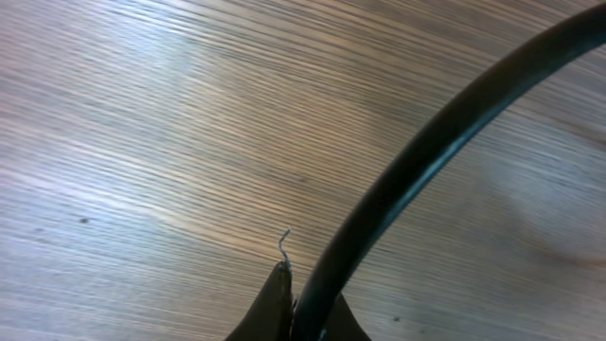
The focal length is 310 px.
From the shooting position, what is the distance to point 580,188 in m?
0.174

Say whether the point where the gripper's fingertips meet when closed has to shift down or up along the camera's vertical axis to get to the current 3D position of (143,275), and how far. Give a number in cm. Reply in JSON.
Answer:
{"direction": "down", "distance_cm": 2.8}

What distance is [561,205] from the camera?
0.177 metres

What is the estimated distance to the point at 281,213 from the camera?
170 millimetres

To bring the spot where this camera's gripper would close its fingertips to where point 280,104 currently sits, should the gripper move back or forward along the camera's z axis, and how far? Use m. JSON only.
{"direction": "forward", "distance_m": 0.054}

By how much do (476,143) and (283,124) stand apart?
10.2cm

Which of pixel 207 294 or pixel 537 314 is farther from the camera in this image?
pixel 537 314

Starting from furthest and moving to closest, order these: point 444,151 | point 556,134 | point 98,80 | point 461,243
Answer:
point 461,243 > point 556,134 > point 98,80 > point 444,151

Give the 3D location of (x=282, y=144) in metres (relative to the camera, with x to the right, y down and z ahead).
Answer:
(-0.011, -0.014, 0.156)

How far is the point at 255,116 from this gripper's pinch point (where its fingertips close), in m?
0.085

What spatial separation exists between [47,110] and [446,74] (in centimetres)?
19.1

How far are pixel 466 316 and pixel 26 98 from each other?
28.1 centimetres

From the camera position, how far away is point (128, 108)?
0.146 m

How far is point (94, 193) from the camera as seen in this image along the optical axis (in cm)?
16.0

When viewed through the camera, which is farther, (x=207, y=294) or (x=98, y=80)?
(x=207, y=294)

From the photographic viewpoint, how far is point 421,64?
14.5 centimetres

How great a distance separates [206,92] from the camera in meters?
0.145

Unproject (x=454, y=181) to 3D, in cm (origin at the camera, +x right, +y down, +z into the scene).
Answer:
(8.3, 0.6, 16.8)

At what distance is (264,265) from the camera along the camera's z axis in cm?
18.2

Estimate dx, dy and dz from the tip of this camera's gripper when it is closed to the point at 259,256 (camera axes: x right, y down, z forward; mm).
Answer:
(-25, 16, 84)

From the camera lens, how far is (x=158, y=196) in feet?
0.534

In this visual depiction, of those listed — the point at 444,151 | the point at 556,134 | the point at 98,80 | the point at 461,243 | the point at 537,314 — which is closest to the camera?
the point at 444,151

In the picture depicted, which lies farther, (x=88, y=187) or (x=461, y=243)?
(x=461, y=243)

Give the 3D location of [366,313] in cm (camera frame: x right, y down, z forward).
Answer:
(4.1, 9.2, 19.9)

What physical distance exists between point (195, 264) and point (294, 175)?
8.1cm

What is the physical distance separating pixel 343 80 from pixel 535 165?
0.387 feet
